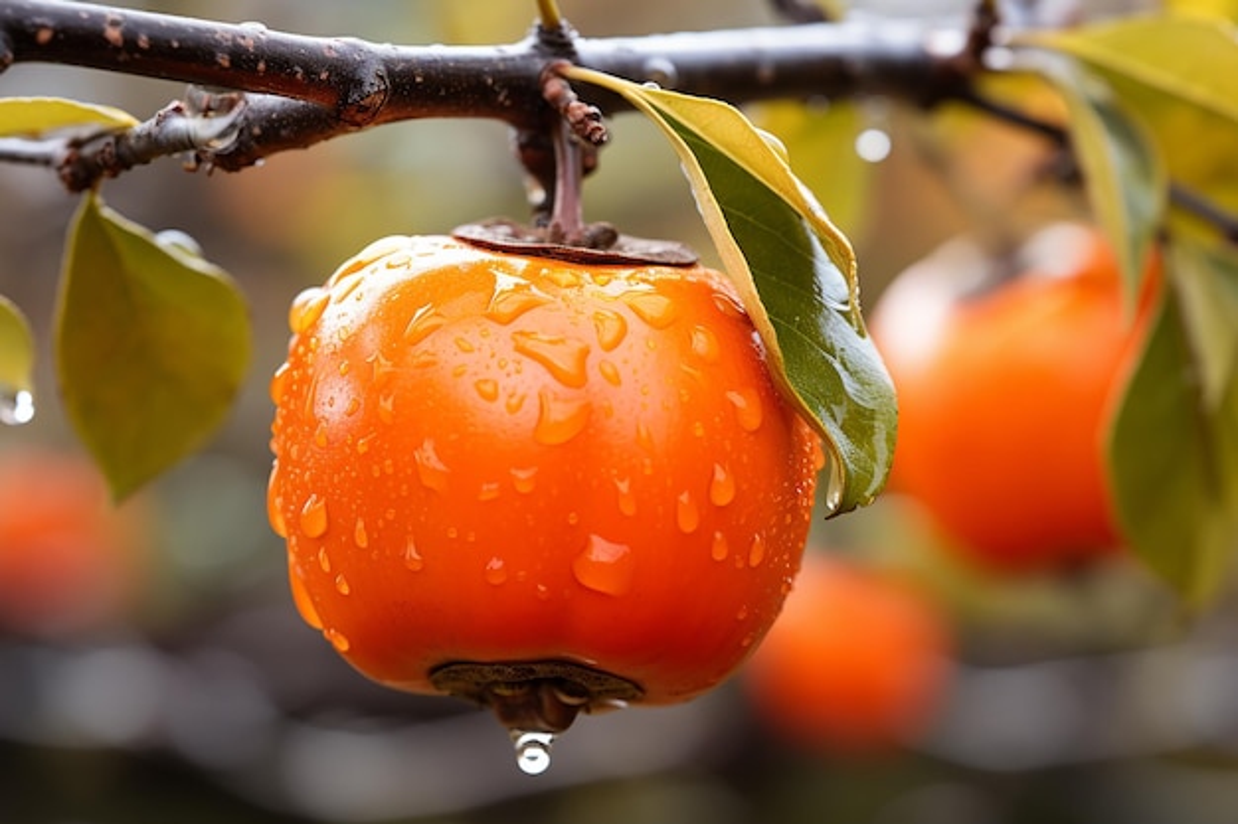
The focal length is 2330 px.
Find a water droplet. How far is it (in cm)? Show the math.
Location: (556, 356)
Edge pixels: (513, 332), (588, 374)
Apparent span = √((588 - 513)² + (374 - 332)²) = 86 px
Real span ≈ 1.1 cm
Distance from the camera = focal length × real span / apparent span = 2330 × 1.1 / 86 = 29.8 cm
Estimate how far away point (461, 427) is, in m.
0.285
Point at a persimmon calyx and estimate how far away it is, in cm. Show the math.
Location: (584, 251)
Edge pixels: (451, 232), (697, 257)
Apparent span = √((697 - 451)² + (257 - 232)²) = 247 px
Real span ≈ 3.3 cm
Distance from the camera = focal length × real span / apparent span = 2330 × 3.3 / 247 = 31.1 cm
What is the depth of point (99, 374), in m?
0.349
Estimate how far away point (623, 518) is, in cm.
28.7
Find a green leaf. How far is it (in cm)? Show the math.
Location: (784, 279)
Edge pixels: (677, 93), (883, 485)
Apparent span = √((883 - 677)² + (485 - 93)²) = 443 px
Real span ≈ 5.5 cm
Distance from the camera = focal length × real span / apparent span = 2330 × 5.5 / 443 = 28.9 cm
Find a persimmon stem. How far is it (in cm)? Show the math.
Location: (566, 188)
Edge pixels: (566, 121), (570, 244)
Apparent span = √((570 - 566)² + (244 - 121)²) = 123 px
Real span ≈ 1.7 cm
Distance from the camera = focal length × real span / apparent span = 2330 × 1.7 / 123 = 32.2 cm
